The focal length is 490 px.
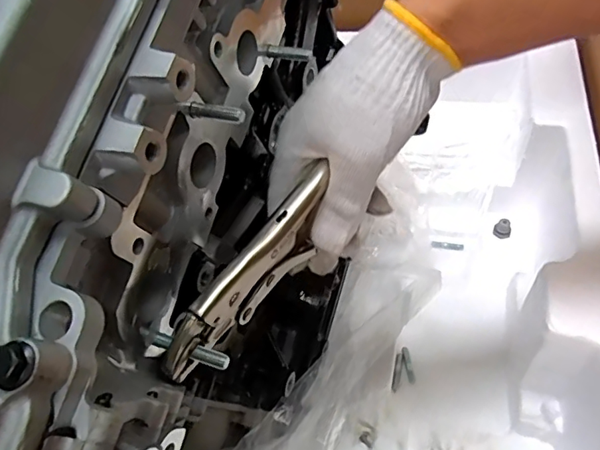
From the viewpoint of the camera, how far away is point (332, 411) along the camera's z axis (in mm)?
459

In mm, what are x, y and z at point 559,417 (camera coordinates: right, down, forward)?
(257, 190, 489)

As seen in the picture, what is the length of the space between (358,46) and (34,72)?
178 millimetres

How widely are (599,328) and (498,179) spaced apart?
0.992 feet

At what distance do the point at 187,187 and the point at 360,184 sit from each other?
0.10 m

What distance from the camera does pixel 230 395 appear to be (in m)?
0.37

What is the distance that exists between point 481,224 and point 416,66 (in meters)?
0.47

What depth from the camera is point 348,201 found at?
29.7cm

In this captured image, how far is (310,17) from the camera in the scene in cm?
37.9

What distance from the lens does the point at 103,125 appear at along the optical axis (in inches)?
7.10

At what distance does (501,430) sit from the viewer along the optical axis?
527mm

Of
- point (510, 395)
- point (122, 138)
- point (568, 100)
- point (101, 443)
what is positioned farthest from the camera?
point (568, 100)

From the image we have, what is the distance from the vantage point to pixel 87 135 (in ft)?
0.57

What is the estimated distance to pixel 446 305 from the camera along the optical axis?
0.65 metres

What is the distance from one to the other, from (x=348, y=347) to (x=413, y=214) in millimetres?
251

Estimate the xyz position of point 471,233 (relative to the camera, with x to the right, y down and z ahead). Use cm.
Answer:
(24.3, 1.3, 70.0)

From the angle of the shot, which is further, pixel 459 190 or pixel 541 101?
pixel 459 190

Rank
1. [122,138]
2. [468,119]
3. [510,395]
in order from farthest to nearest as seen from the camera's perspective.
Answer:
[468,119], [510,395], [122,138]

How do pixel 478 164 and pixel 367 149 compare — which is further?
pixel 478 164

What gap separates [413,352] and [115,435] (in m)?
0.49

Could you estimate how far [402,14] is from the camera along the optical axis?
0.883 feet

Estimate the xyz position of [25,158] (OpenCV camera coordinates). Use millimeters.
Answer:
(-93, -23, 167)

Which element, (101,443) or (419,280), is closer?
(101,443)
